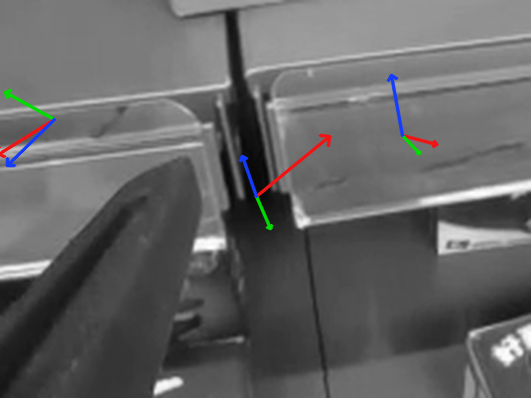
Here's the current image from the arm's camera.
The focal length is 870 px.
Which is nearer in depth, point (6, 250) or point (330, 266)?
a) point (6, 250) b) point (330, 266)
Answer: a) point (6, 250)
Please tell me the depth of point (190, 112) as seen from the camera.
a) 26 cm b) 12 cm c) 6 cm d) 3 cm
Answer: a) 26 cm
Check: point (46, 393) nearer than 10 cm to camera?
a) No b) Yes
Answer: b) Yes
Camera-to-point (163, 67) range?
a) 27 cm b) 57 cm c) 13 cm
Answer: a) 27 cm
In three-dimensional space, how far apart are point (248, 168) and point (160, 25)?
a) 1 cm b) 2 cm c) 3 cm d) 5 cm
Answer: d) 5 cm
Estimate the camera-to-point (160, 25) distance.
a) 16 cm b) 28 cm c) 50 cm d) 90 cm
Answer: b) 28 cm
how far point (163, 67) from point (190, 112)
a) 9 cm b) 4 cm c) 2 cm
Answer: c) 2 cm
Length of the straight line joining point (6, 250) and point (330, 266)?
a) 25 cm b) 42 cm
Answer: b) 42 cm
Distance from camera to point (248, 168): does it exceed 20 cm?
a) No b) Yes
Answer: b) Yes
